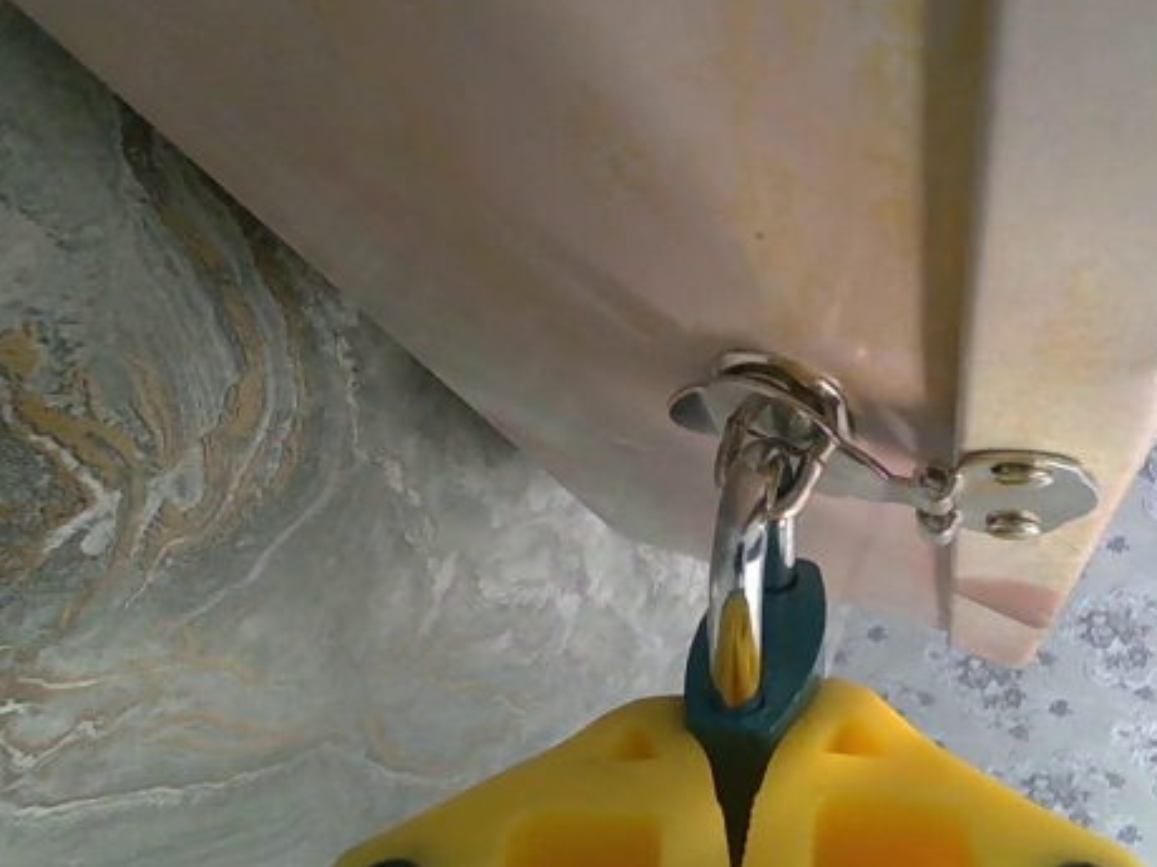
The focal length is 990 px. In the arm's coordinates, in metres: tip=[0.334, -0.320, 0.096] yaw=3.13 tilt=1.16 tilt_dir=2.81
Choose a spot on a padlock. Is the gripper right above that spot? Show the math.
Padlock: at (753, 659)
Going straight down, the gripper lands at: (139, 498)
Offset right in the image ≈ 0.000 m
Offset up in the image ≈ 0.017 m (measured in the arm's xy plane; from this camera angle, the point appears below the landing spot)
Image right, in the arm's axes = (cos(yaw), sin(yaw)) = (cos(3.13), sin(3.13)) = (-1.000, 0.012)
Image up, in the arm's axes = (-sin(yaw), cos(yaw)) = (-0.012, -1.000)
Move = offset right × image right + offset up × image up = 0.000 × (-1.000, 0.012) + 0.017 × (-0.012, -1.000) = (0.000, -0.017) m
Goal = tip + move = (0.334, -0.320) + (0.000, -0.017) = (0.334, -0.337) m
Length of the move = √(0.000² + (-0.017)²) = 0.017 m
Lined up (within 0.02 m)? 0.017 < 0.02, so yes
